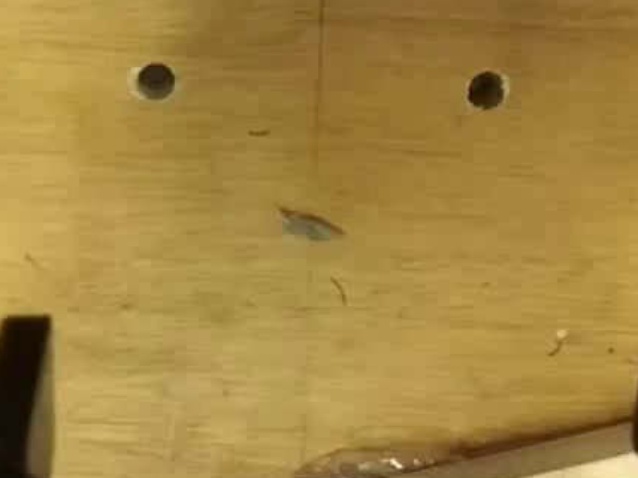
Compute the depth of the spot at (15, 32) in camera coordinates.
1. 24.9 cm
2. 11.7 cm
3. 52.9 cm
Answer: 1. 24.9 cm
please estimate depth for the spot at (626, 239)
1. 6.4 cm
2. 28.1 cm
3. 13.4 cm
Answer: 2. 28.1 cm
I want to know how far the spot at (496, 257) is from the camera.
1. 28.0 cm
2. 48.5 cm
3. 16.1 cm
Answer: 1. 28.0 cm
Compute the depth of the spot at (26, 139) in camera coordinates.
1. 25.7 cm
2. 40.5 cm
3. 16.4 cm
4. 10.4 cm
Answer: 1. 25.7 cm
